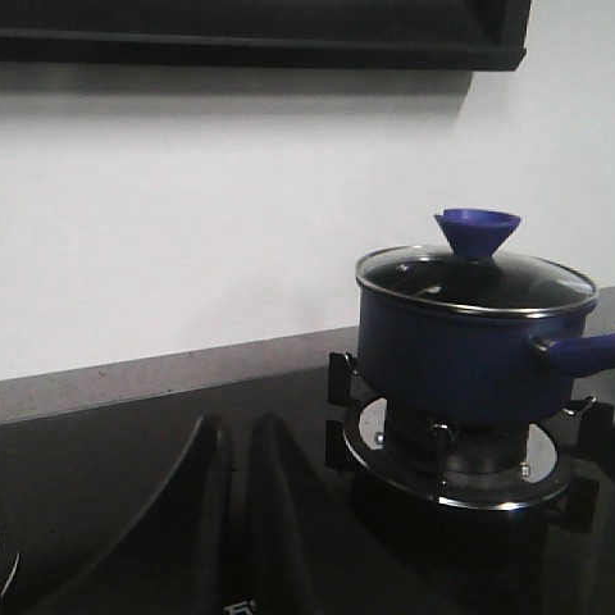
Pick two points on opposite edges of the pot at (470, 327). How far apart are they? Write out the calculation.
Physical size ≈ 17.8 cm
Opposite edges: (363, 378), (580, 273)
Apparent size = √((580 - 363)² + (378 - 273)²) = 241 px
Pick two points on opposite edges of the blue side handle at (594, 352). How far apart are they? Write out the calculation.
Physical size ≈ 2.1 cm
Opposite edges: (593, 337), (597, 372)
Apparent size = √((597 - 593)² + (372 - 337)²) = 35 px
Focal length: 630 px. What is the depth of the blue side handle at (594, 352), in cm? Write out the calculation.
Distance from the camera = focal length · physical size / apparent size = 630 · 2.1 / 35 = 37.8 cm
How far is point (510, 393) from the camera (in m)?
0.427
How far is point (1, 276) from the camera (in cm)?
60.6
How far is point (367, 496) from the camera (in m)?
0.461
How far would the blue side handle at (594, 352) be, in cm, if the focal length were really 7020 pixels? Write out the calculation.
Distance from the camera = focal length · physical size / apparent size = 7020 · 2.1 / 35 = 421.2 cm
